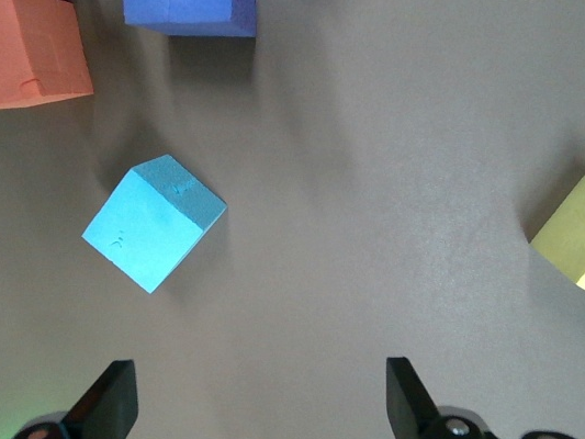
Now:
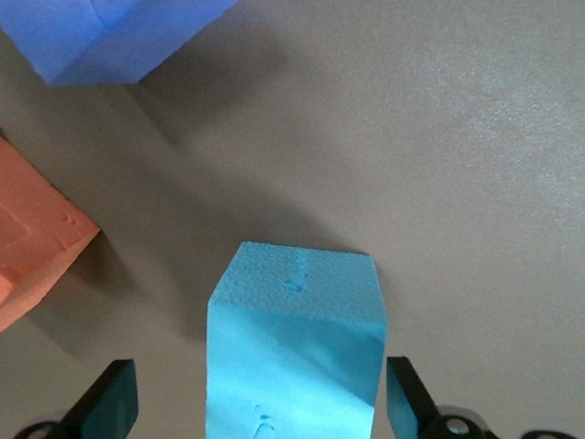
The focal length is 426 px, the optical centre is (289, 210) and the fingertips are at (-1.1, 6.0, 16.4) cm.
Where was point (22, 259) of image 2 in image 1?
[49, 84]
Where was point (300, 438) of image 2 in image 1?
[130, 259]
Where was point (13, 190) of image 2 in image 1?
[63, 41]
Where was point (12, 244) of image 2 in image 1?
[49, 72]
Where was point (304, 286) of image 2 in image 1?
[180, 193]
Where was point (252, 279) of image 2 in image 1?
[159, 173]
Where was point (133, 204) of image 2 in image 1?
[122, 94]
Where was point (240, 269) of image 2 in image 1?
[156, 165]
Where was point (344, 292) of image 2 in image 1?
[197, 208]
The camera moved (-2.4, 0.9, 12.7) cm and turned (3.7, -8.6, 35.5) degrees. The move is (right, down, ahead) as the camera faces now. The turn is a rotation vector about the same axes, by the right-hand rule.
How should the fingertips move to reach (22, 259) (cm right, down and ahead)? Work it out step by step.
Match in image 1: (49, 84)
Lens distortion: small
Without the rotation = (49, 84) rotated by (-3.7, 8.6, -35.5) degrees = (107, 251)
Shift in x = 107 - 22 = 85 px
Pixels from centre = 107 - 289 = -182 px
Depth = (focal length * move right - pixels from centre * move ahead) / shift = (426 * (-2.4) - (-182) * 12.7) / 85 = (-1022.4 - (-2311.4)) / 85 = 1289 / 85 = 15.2 cm
Right of the camera ≈ -9.7 cm
Down from the camera ≈ 1.8 cm
Offset = (right, down, depth) - fingertips = (-9.7, 1.8, 15.2) - (-1.1, 6.0, 16.4) = (-8.6, -4.2, -1.2) cm
Between the fingers? no
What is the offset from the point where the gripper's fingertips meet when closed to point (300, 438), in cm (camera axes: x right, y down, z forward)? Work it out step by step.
Match in image 1: (130, 259)
Lens distortion: small
Without the rotation = (130, 259) rotated by (-3.7, 8.6, -35.5) degrees = (258, 346)
Shift in y = 346 - 438 = -92 px
Pixels from centre = 346 - 210 = 136 px
Depth = (focal length * move down - pixels from centre * move ahead) / shift = (426 * 0.9 - 136 * 12.7) / (-92) = (383.4 - 1727.2) / (-92) = -1343.8 / (-92) = 14.6 cm
Right of the camera = (x - centre x) * depth / focal length = (300 - 289) * 14.6 / 426 = 0.4 cm
Down from the camera = (y - centre y) * depth / focal length = (438 - 210) * 14.6 / 426 = 7.8 cm
Offset = (right, down, depth) - fingertips = (0.4, 7.8, 14.6) - (-1.1, 6.0, 16.4) = (1.5, 1.8, -1.8) cm
Between the fingers? maybe
